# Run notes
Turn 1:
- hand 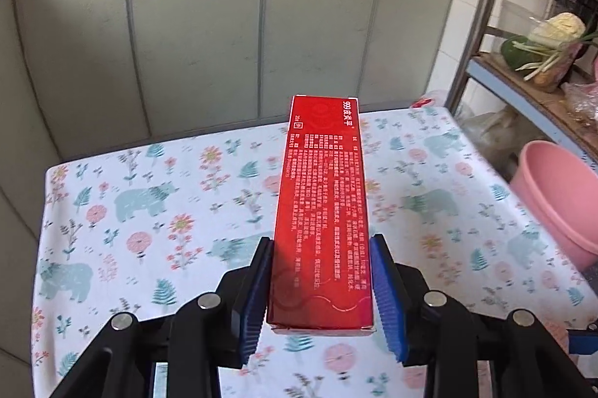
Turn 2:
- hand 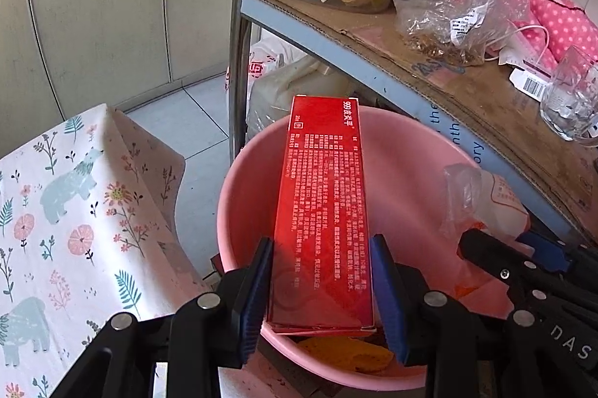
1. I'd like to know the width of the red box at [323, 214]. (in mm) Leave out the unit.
40
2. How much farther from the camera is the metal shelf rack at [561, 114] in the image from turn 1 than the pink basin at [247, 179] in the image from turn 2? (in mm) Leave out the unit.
248
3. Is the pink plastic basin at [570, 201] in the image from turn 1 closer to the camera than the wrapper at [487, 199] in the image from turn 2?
No.
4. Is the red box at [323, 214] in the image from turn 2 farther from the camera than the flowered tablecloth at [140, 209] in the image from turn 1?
No.
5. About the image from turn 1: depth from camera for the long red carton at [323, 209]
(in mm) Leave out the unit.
132
